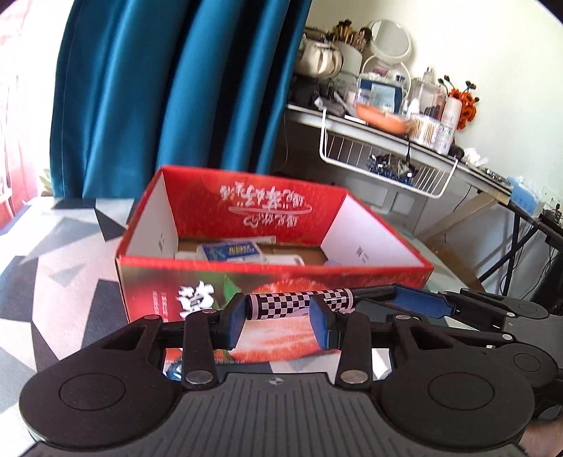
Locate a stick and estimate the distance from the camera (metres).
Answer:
[295, 301], 0.148 metres

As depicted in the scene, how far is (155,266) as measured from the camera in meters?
0.165

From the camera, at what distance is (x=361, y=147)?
72.9cm

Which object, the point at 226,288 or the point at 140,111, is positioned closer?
the point at 226,288

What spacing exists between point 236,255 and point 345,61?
0.817 m

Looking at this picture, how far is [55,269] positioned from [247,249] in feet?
0.930

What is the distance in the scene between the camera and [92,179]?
437 millimetres

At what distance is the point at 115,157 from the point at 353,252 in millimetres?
463

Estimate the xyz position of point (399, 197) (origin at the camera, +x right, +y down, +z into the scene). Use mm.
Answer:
(569, -185, 1121)

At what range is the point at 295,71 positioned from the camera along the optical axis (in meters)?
0.538

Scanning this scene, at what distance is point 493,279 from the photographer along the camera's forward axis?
1165 mm

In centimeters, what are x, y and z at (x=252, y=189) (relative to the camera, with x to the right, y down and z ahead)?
(-3.6, -7.1, 38.5)

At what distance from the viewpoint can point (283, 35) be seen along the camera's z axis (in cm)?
43.9

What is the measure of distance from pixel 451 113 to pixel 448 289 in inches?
16.32

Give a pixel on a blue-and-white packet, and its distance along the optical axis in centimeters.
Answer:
(232, 250), 30.9 centimeters

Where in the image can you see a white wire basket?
(387, 162)

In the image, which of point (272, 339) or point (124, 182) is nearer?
point (272, 339)

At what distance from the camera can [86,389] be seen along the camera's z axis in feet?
0.145

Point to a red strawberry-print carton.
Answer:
[274,264]

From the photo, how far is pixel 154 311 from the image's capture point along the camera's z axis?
0.184 m

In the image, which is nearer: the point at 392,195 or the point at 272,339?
the point at 272,339
